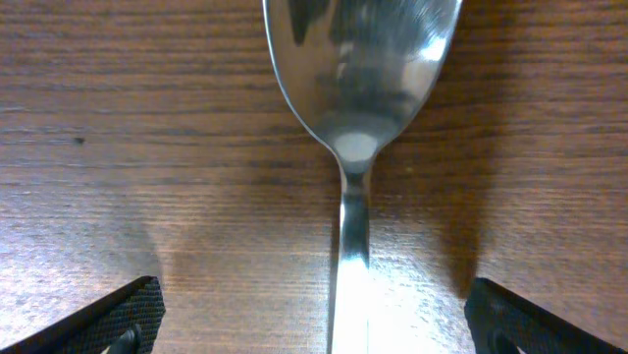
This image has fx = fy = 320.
- Shift needed to aim at the spoon at (358,49), excluding any forward motion?
- Right 1.0 centimetres, up 6.7 centimetres.
- Camera distance of the spoon at (358,49)?
- 6.9 centimetres.
